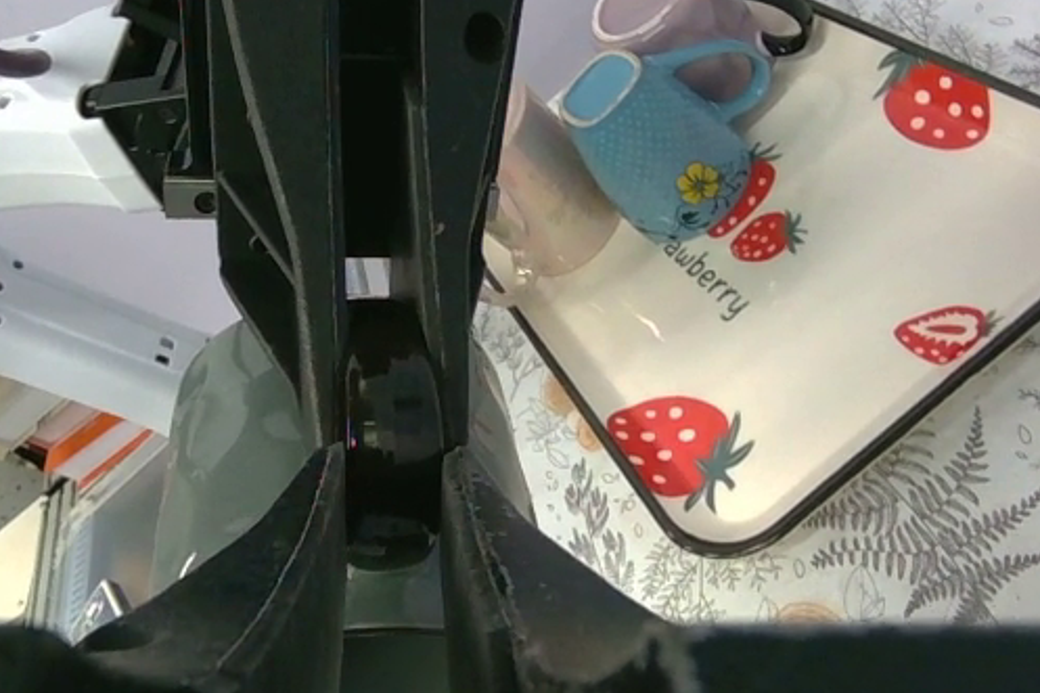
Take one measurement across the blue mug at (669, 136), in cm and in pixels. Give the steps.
True size ≈ 10.8 cm
Opposite edges: (661, 54), (680, 240)
Size in the image = √((680 - 661)² + (240 - 54)²) = 187 px
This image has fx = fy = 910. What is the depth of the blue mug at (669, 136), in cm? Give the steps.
Depth = focal length × true size / size in the image = 910 × 10.8 / 187 = 52.6 cm
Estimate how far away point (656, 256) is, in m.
0.562
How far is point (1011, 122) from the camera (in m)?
0.429
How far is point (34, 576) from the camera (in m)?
1.007
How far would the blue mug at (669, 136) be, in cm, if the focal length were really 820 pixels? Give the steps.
Depth = focal length × true size / size in the image = 820 × 10.8 / 187 = 47.4 cm
